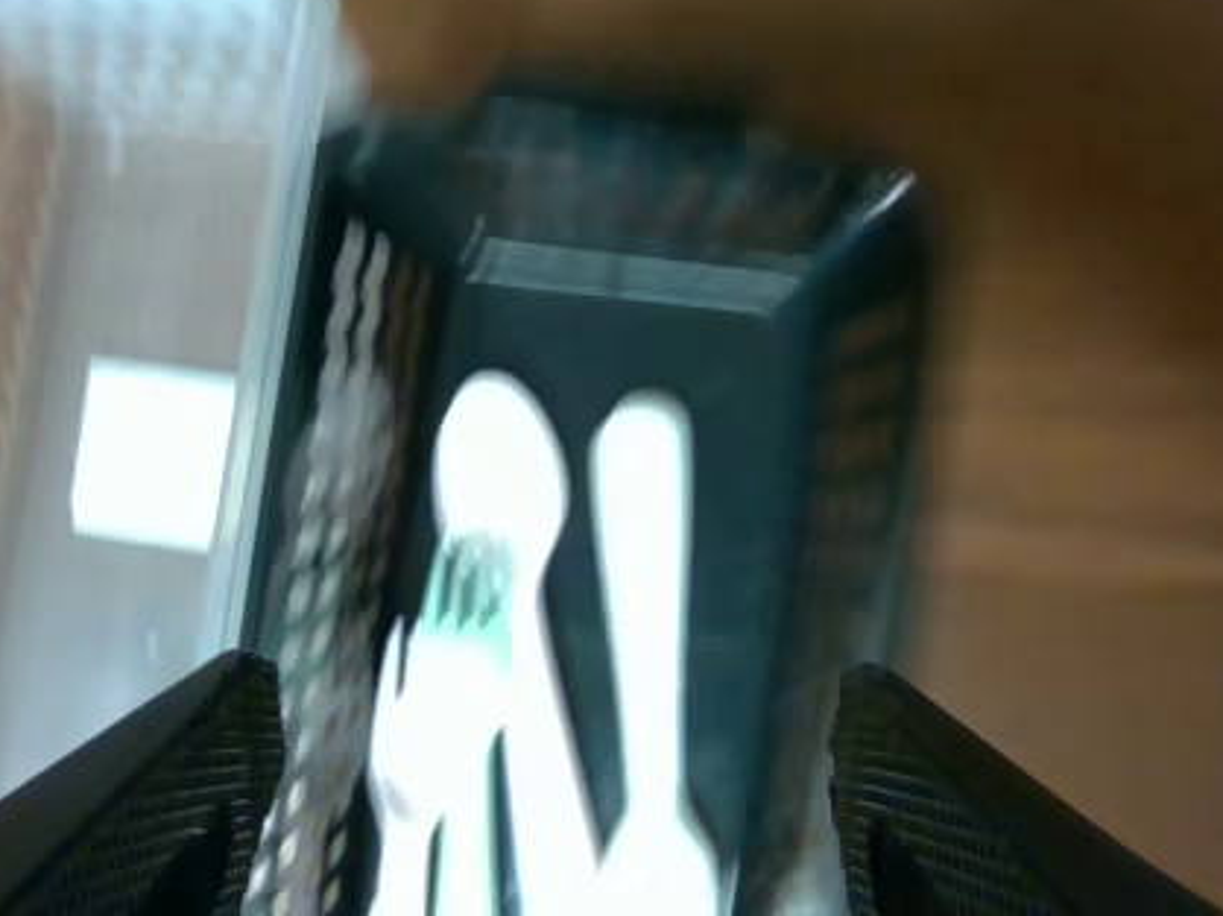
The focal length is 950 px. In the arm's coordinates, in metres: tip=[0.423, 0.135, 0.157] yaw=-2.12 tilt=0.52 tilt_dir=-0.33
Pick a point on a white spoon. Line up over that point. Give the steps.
White spoon: at (653, 475)
Where the gripper would land: (629, 564)
Error right in the image ≈ 0.006 m
Error up in the image ≈ 0.023 m
Image right, in the arm's axes = (cos(yaw), sin(yaw)) = (cos(-2.12), sin(-2.12)) = (-0.522, -0.853)
Image up, in the arm's axes = (-sin(yaw), cos(yaw)) = (0.853, -0.522)
Move = error right × image right + error up × image up = 0.006 × (-0.522, -0.853) + 0.023 × (0.853, -0.522) = (0.016, -0.017) m
New position = tip + move = (0.423, 0.135) + (0.016, -0.017) = (0.439, 0.118) m
Distance to move = √(0.016² + (-0.017)²) = 0.023 m
Lined up already (within 0.02 m)? 0.023 ≥ 0.02, so no
